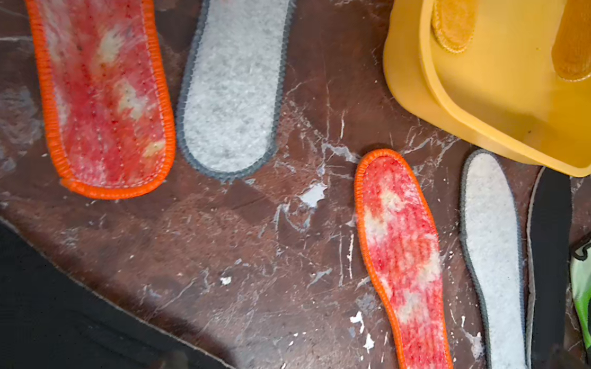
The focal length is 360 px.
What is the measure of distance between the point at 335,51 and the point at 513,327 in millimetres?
316

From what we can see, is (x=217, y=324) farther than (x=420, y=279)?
No

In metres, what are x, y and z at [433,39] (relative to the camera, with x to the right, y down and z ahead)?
(0.120, -0.118, 0.289)

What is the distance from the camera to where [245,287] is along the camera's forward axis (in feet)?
0.82

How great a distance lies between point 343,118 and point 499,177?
7.08 inches

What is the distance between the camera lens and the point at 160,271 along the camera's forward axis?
0.23 metres

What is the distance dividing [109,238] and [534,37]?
0.42m

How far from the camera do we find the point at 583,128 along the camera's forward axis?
305 millimetres

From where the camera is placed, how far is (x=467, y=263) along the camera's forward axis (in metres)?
0.32

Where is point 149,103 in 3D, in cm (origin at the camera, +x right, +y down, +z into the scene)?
(-7.8, -4.3, 21.7)

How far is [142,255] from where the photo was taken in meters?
0.23

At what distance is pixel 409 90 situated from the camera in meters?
0.24

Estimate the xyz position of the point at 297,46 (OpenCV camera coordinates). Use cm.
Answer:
(0.3, -9.1, 25.4)

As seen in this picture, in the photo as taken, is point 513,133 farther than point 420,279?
Yes

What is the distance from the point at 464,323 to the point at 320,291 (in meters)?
0.16

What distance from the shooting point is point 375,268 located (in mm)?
274

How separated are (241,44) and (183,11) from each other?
0.120ft

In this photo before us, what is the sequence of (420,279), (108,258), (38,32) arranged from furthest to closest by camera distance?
(420,279) → (108,258) → (38,32)

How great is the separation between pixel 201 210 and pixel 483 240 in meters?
0.25

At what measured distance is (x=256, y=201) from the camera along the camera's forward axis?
0.25 meters

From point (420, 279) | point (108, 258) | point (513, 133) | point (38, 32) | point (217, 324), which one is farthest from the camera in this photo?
point (513, 133)

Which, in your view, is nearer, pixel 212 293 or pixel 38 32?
pixel 38 32

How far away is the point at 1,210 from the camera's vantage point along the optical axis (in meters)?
0.21
